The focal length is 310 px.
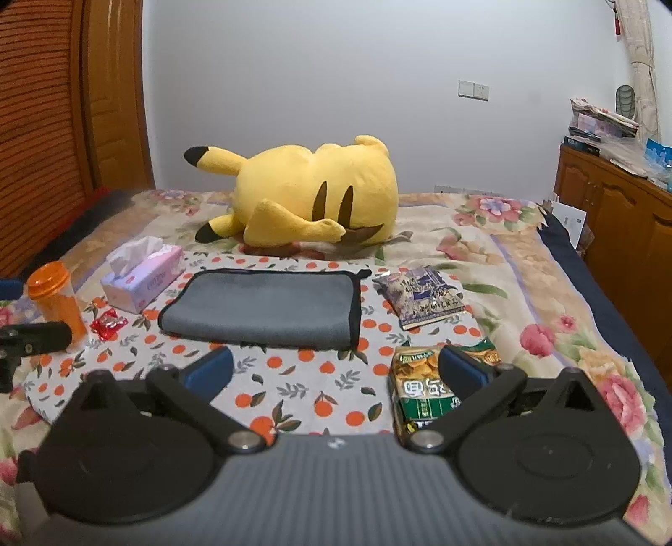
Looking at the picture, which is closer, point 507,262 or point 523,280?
point 523,280

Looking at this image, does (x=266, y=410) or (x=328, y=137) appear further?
(x=328, y=137)

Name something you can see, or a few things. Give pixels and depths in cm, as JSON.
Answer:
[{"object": "green snack bag", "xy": [424, 390], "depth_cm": 30.2}, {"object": "red candy", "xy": [108, 325], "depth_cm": 40.7}]

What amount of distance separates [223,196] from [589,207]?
1.65 meters

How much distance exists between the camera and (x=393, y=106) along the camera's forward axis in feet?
4.75

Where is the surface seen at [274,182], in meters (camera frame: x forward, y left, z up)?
(0.635, 0.134, 0.197)

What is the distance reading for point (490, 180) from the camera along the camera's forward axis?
1.57 meters

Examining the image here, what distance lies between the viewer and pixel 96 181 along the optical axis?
79.3 cm

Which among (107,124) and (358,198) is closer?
(358,198)

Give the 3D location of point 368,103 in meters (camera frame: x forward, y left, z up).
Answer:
(1.454, -0.163, 0.902)

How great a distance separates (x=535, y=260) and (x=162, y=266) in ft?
2.70

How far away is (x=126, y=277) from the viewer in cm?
44.4

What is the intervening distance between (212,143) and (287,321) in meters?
1.64

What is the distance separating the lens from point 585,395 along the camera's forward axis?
6.2 cm

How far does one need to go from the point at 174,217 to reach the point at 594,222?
1765 millimetres

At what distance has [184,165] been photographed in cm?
174.3

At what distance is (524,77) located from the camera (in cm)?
121.3

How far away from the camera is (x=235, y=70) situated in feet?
4.62
